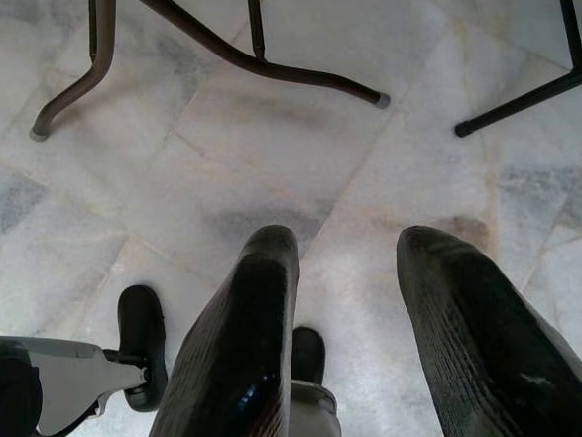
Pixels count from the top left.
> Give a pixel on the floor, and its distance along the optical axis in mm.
(x=301, y=149), 693 millimeters
